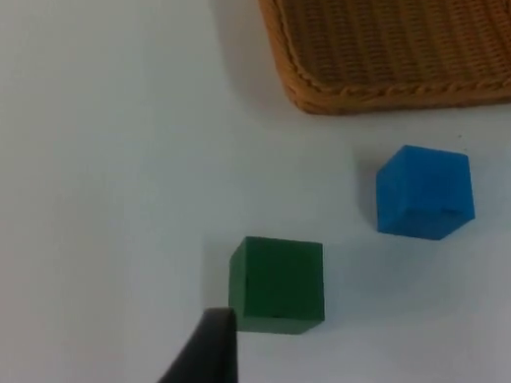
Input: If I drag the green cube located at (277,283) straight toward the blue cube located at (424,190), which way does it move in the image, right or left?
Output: right
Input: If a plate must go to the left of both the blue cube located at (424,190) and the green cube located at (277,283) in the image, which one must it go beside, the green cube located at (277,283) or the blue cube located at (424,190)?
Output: the green cube
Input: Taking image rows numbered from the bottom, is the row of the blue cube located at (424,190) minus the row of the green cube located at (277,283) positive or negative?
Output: positive
